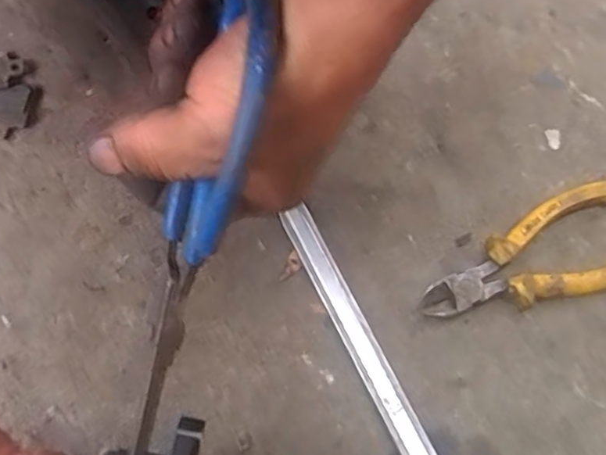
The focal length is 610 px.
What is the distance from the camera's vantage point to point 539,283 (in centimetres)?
33.7

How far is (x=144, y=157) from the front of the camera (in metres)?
0.21

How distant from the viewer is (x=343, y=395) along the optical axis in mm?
333

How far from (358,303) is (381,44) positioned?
0.19 metres

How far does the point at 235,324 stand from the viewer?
0.35 m

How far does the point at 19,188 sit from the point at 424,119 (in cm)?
25.7

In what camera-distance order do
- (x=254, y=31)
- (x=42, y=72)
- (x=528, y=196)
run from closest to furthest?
(x=254, y=31) → (x=528, y=196) → (x=42, y=72)

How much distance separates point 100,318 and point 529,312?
24.5cm

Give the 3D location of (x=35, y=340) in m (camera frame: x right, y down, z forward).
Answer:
(-0.147, 0.062, 0.351)

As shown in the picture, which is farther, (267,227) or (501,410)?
(267,227)

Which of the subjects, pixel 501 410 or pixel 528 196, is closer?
pixel 501 410

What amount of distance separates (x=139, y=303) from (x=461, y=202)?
7.96 inches

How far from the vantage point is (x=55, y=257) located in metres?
0.37

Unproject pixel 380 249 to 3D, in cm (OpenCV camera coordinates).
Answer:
(4.7, 1.3, 36.4)

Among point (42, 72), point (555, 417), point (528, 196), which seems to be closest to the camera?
point (555, 417)

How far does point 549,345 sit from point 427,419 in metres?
0.08

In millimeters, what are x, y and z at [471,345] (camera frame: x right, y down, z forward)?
(95, 67, 341)

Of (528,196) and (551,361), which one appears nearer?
(551,361)

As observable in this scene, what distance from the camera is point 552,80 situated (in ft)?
1.33

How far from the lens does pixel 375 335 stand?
13.45 inches

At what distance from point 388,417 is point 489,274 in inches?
3.86

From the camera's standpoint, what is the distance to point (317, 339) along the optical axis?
345 millimetres

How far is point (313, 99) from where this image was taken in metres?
0.19
